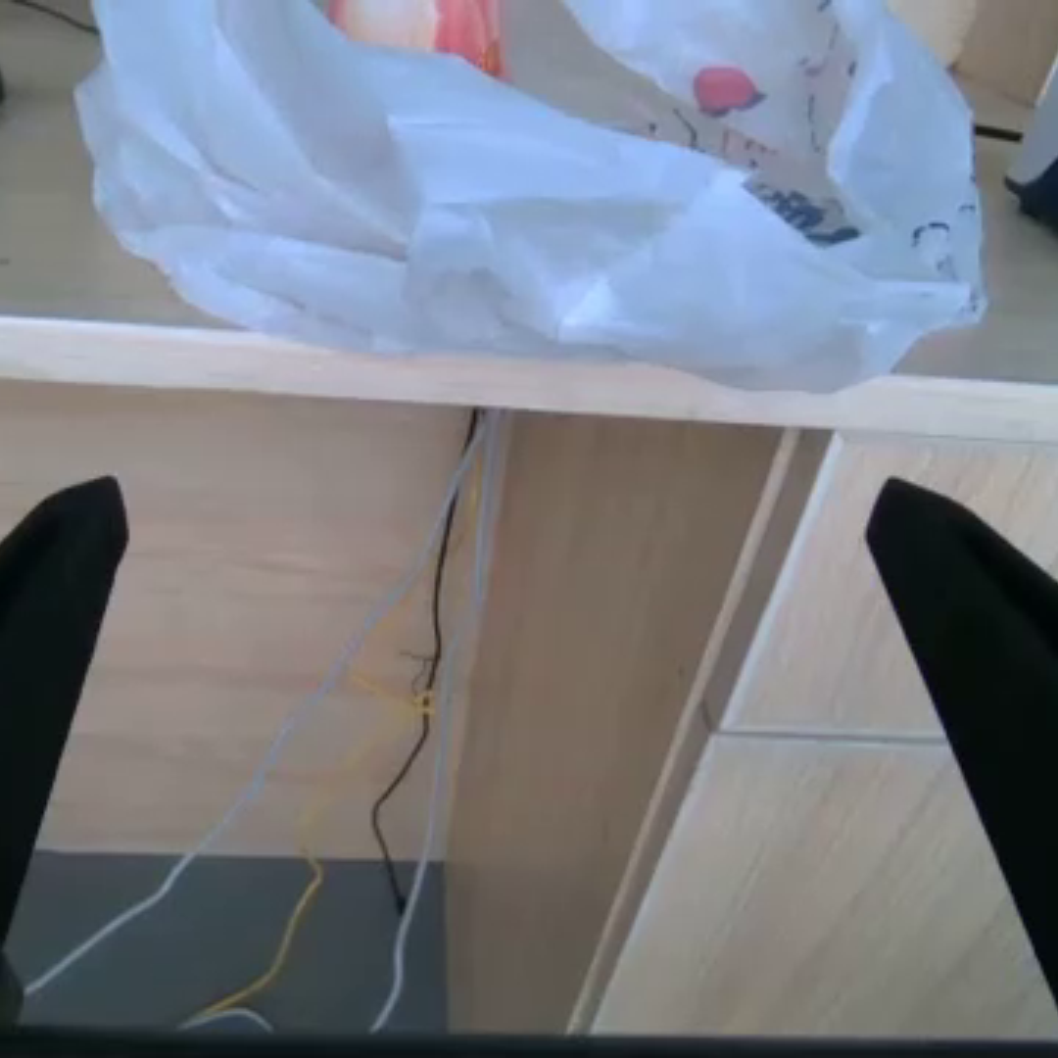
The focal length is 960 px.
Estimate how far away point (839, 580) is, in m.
0.327
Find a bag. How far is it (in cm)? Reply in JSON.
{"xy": [386, 204], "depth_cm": 21.8}
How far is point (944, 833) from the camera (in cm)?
41.3
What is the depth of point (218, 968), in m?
1.033
